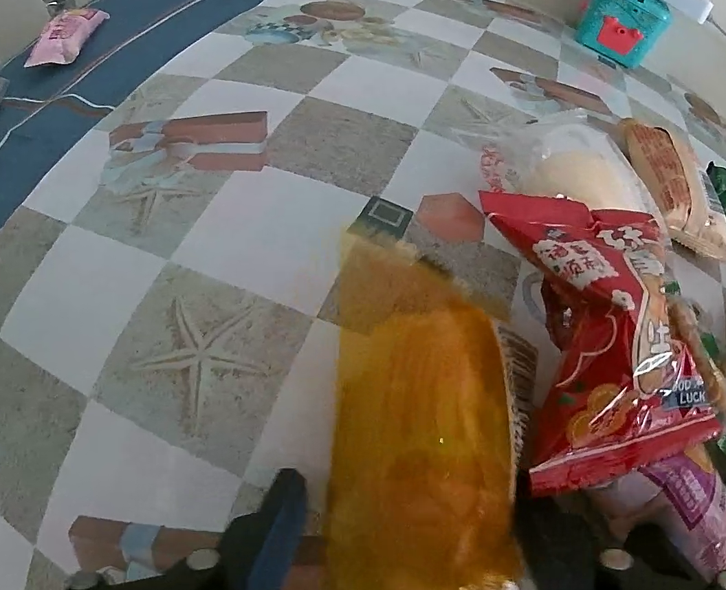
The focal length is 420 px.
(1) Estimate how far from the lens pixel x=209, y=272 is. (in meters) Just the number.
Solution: 0.157
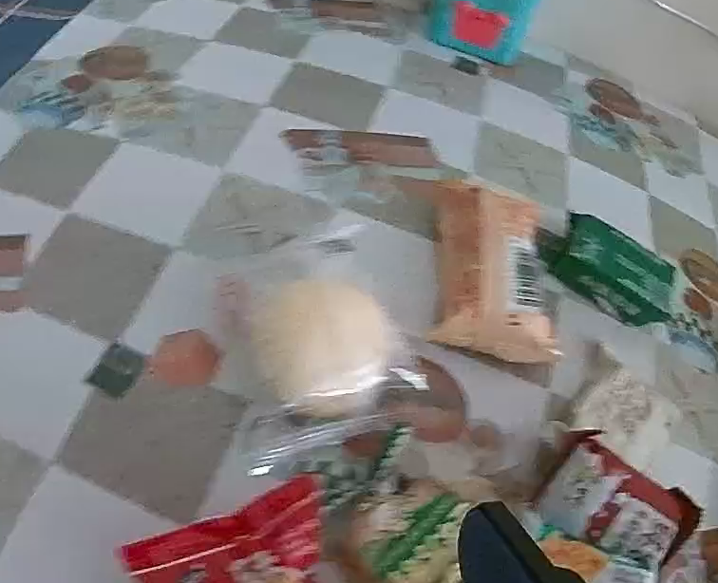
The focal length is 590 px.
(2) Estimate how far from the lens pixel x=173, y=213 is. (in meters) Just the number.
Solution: 0.297
